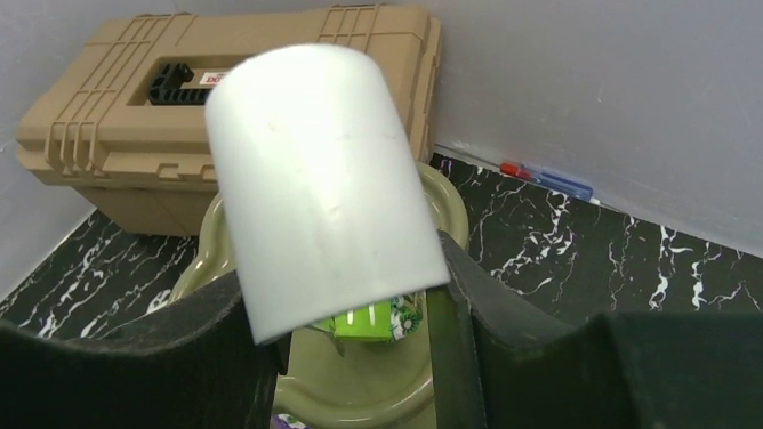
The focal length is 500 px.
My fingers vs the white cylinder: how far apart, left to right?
It's 0.4 cm left.
